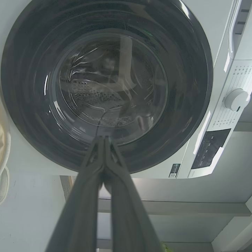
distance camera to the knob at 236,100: 44.3 centimetres
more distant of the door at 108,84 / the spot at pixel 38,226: the spot at pixel 38,226
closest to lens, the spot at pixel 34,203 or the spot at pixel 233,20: the spot at pixel 233,20
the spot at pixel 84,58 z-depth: 41.9 centimetres
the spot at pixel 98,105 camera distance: 49.0 centimetres
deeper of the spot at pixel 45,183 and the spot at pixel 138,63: the spot at pixel 45,183
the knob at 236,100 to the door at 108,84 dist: 31.6 centimetres
